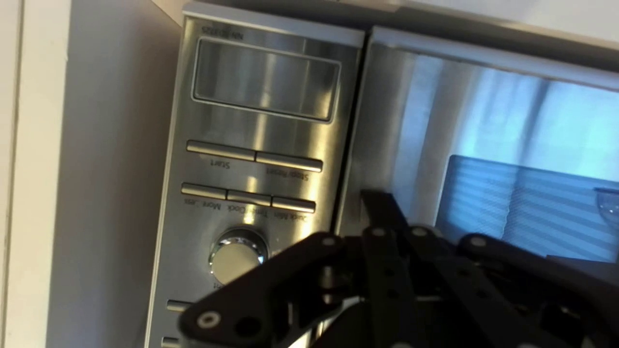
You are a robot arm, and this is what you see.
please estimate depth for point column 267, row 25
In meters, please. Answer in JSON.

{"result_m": 0.164}

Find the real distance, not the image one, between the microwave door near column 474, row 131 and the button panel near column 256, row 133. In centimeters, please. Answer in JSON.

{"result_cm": 10.6}

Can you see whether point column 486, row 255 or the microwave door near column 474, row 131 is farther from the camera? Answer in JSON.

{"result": "microwave door near column 474, row 131"}

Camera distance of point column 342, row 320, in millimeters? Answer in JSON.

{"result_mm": 89}

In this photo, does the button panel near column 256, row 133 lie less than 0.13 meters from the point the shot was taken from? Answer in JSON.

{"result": false}

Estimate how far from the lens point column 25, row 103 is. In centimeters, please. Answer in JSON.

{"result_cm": 14.4}

